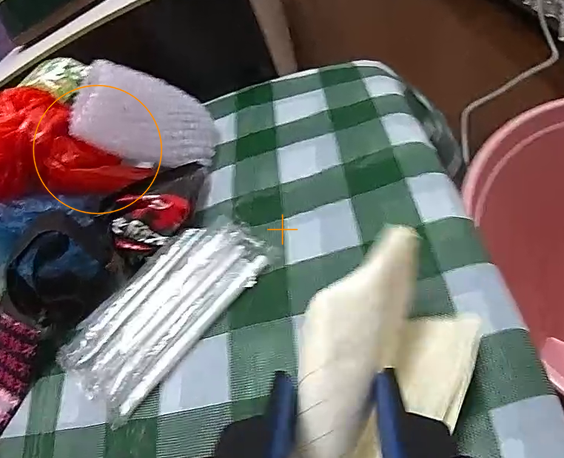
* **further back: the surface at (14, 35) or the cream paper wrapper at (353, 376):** surface at (14, 35)
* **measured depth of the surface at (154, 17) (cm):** 29
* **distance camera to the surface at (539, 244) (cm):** 31
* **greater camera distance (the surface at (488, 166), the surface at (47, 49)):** surface at (47, 49)
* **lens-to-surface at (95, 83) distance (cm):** 22
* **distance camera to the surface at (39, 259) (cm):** 20
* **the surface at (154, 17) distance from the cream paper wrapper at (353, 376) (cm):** 28
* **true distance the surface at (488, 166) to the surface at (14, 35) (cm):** 43
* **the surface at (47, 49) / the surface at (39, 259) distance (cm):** 18
